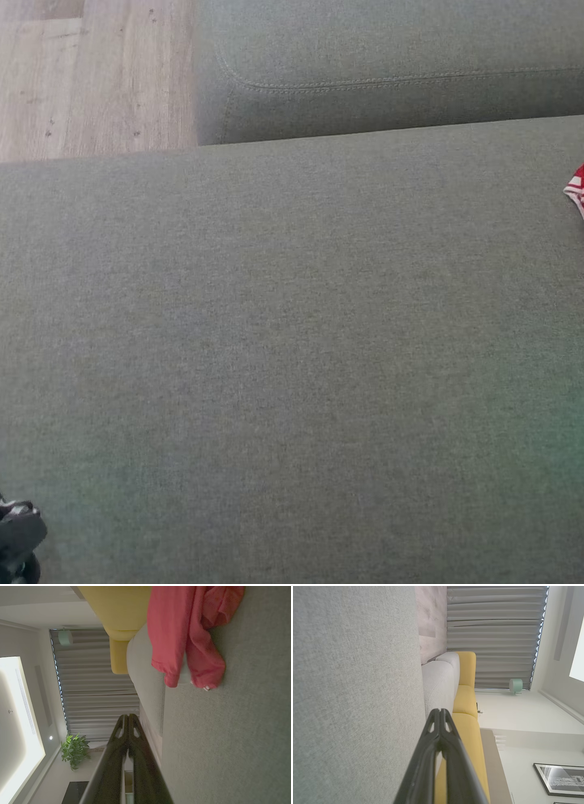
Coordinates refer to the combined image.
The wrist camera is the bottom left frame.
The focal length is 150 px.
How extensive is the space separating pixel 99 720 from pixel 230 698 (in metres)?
4.025

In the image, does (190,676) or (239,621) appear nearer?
(239,621)

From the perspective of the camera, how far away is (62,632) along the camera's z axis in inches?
107.32

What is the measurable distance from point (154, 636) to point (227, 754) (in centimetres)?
18.8

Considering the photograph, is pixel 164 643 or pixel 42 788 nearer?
pixel 164 643

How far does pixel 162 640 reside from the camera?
21.4 centimetres

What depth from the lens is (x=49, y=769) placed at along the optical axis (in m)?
2.963

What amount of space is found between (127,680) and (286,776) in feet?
11.971

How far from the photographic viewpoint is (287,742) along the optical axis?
0.113 meters

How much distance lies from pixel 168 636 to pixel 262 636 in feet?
0.305

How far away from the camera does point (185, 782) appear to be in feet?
0.841

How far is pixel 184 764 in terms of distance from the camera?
263 mm

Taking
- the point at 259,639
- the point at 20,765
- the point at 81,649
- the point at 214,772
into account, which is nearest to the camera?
the point at 259,639

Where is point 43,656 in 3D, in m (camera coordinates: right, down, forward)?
(-2.320, -0.890, 3.188)

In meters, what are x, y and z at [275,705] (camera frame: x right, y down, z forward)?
(0.098, 0.009, 0.121)

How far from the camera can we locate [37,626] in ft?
9.065

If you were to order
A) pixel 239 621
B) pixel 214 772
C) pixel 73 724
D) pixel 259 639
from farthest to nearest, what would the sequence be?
pixel 73 724 → pixel 214 772 → pixel 239 621 → pixel 259 639

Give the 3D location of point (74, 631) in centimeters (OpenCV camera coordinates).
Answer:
(-156.1, -140.1, 321.2)

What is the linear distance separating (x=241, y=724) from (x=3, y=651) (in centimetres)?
309.5

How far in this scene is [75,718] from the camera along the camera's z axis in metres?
3.780

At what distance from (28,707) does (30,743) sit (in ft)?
2.552

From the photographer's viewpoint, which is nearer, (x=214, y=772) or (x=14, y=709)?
(x=214, y=772)

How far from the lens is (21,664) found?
8.138ft
